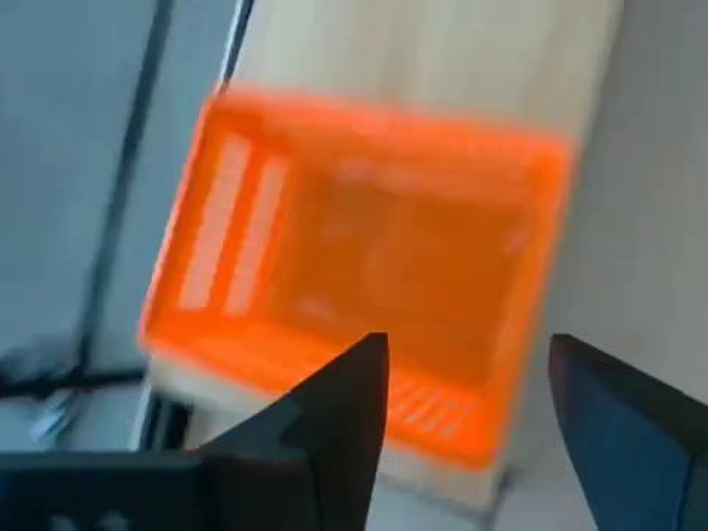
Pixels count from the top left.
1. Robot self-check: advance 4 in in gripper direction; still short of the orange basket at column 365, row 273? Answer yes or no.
Yes
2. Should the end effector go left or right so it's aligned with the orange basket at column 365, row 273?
Left
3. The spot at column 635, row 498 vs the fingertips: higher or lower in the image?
Lower
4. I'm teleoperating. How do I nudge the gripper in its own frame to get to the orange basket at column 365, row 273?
Left by 1.7 in, down by 1.2 in and forward by 5.2 in
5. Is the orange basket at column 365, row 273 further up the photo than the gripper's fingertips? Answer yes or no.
Yes
